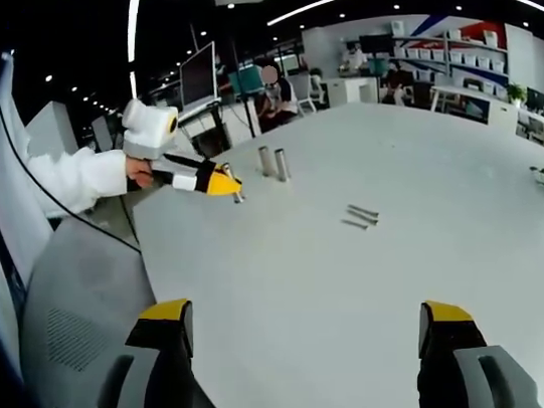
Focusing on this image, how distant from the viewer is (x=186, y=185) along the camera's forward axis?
26.8 cm

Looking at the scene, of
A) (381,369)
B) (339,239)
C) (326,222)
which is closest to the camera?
(381,369)

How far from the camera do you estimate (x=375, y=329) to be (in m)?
0.158

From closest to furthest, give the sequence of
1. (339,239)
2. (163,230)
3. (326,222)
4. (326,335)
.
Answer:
(326,335), (339,239), (326,222), (163,230)

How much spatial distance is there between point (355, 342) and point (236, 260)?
0.600ft

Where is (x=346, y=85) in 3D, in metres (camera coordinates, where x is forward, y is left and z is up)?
(2.861, -1.123, 1.891)

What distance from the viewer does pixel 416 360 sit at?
0.378ft

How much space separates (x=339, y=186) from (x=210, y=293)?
0.277 meters

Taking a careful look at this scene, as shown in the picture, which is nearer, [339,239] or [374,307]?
[374,307]

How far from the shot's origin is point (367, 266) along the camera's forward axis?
0.219 metres

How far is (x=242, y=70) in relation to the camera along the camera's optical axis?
1722 mm

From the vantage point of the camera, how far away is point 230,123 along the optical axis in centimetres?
212.2

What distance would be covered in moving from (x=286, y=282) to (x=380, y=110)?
0.921 metres

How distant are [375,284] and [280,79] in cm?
255.5

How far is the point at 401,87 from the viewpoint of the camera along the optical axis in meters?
3.208

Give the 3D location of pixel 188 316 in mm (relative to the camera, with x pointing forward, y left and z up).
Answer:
(72, 34, -44)

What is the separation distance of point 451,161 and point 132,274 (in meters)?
0.686

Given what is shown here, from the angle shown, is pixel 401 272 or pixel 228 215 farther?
pixel 228 215

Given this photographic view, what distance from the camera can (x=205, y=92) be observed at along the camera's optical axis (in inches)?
29.46

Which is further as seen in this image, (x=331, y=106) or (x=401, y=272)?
(x=331, y=106)

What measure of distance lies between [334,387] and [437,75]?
5.561 m

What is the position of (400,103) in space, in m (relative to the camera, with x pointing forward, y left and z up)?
(3.197, -2.387, 1.974)

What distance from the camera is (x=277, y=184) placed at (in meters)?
0.429
